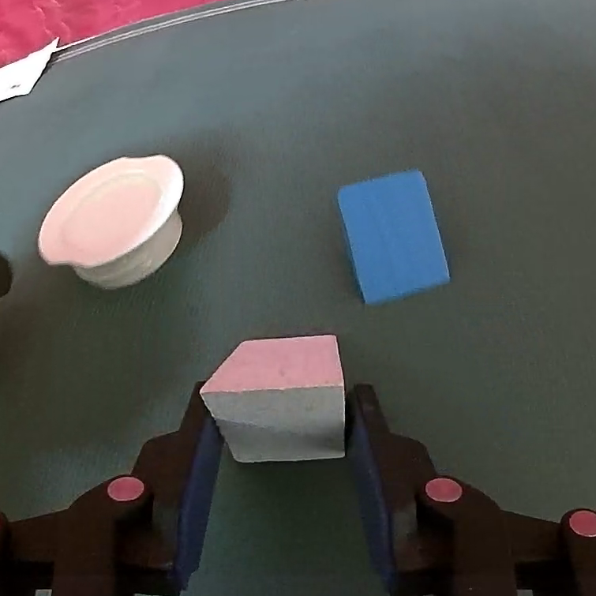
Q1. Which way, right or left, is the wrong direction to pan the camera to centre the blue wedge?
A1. left

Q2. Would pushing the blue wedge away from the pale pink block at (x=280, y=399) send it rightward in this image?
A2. yes

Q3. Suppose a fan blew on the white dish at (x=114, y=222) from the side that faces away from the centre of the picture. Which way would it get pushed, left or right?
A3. right

